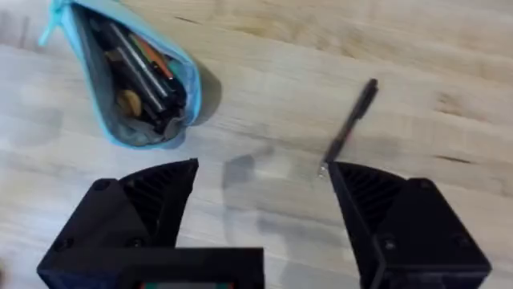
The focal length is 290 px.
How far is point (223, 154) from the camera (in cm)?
39.2
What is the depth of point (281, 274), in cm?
38.8
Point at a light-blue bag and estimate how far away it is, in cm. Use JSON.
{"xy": [131, 133], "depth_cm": 32.7}
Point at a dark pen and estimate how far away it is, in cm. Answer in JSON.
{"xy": [369, 91], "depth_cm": 38.5}
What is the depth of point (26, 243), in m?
0.39
